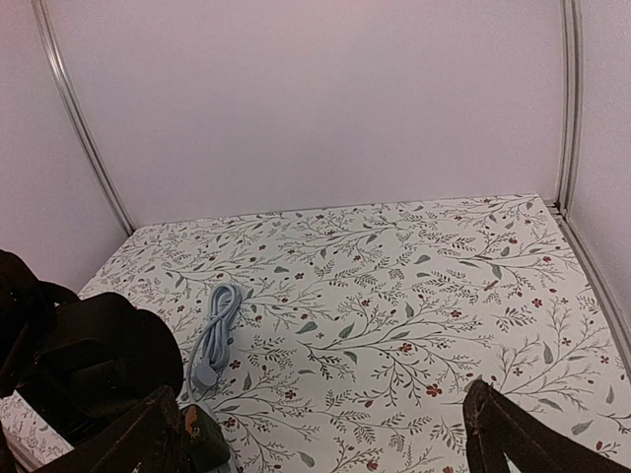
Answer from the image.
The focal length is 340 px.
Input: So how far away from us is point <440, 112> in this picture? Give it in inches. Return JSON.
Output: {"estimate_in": 23.1}
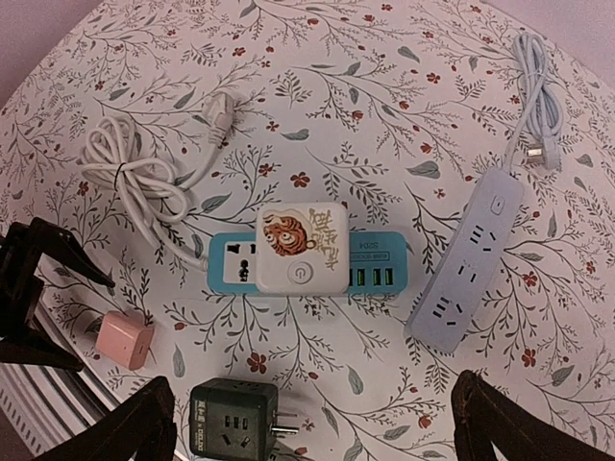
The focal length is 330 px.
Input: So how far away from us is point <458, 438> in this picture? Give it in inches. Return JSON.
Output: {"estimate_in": 3.3}
